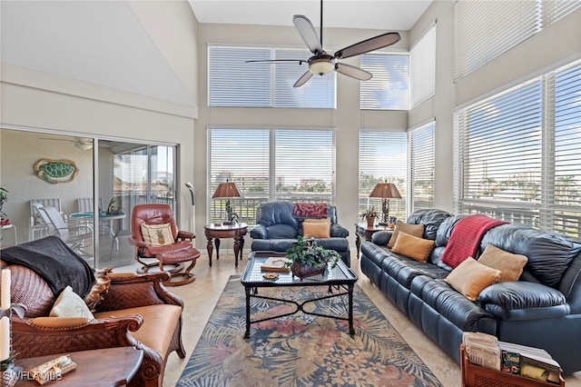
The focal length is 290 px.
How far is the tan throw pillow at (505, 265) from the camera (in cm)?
225.8
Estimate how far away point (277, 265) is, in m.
2.962
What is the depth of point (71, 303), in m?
1.646
